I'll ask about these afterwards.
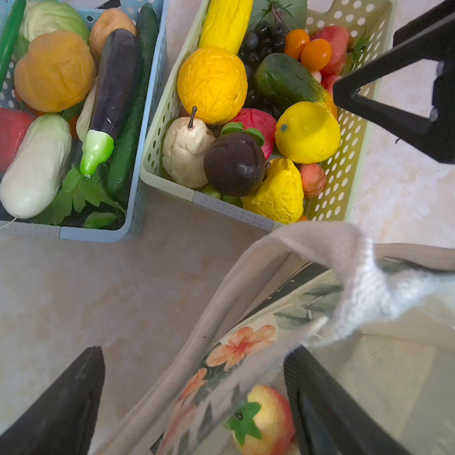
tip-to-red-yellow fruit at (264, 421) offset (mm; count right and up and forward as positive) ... (68, -171, 65)
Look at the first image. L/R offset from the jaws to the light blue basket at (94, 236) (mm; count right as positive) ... -87
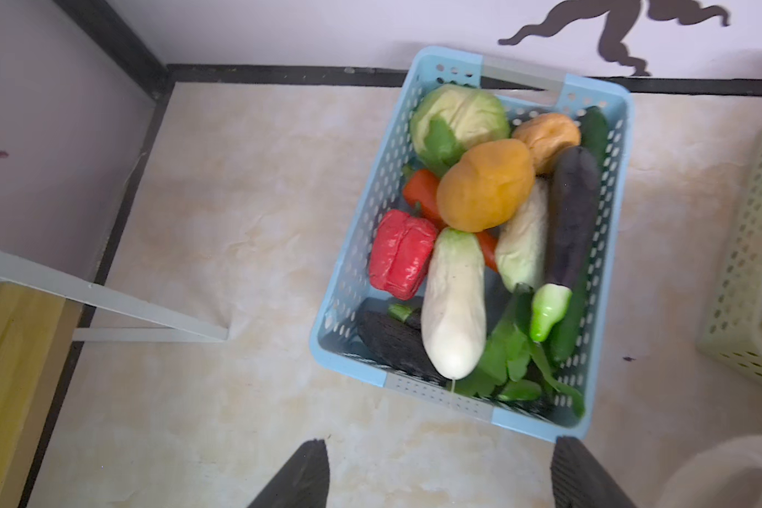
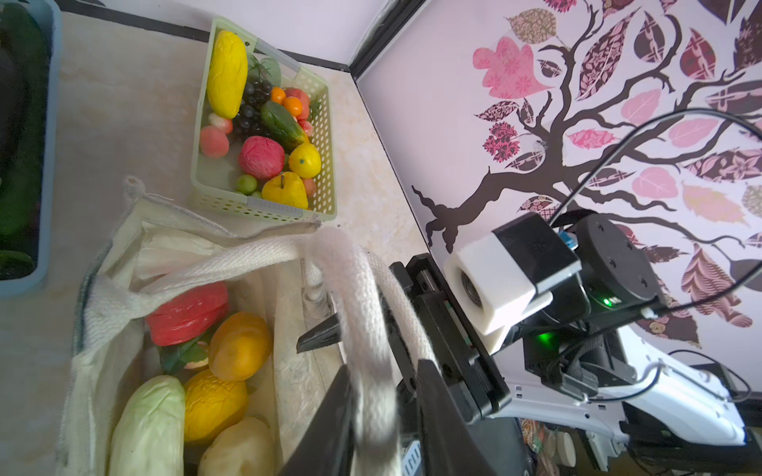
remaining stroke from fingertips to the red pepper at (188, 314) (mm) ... 150
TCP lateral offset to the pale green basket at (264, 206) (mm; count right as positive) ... -165
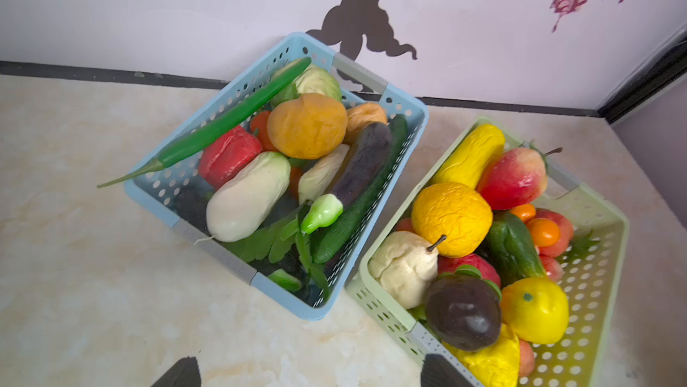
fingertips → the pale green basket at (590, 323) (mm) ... 330
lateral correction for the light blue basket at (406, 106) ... right
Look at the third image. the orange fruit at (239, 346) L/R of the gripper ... left
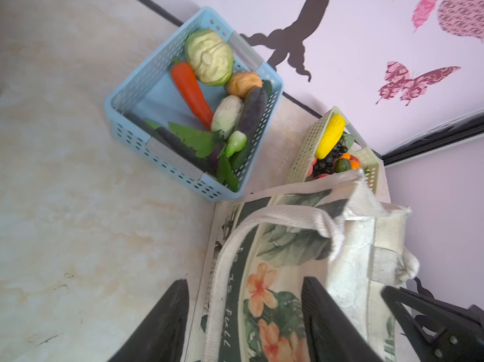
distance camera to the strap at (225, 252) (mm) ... 235
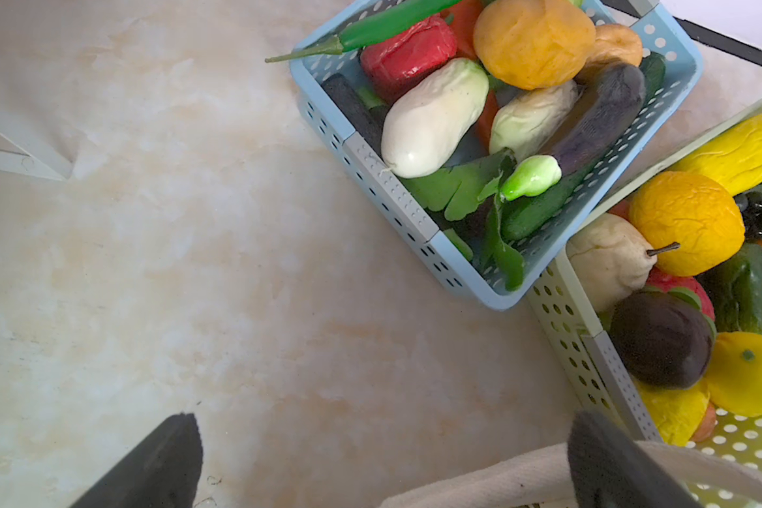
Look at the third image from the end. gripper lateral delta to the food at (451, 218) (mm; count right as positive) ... 137
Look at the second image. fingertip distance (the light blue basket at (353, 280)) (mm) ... 245
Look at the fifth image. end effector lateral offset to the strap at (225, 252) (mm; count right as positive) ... -18
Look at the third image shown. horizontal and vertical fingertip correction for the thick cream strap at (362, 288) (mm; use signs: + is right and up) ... (-7, 27)
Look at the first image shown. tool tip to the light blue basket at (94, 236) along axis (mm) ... 143
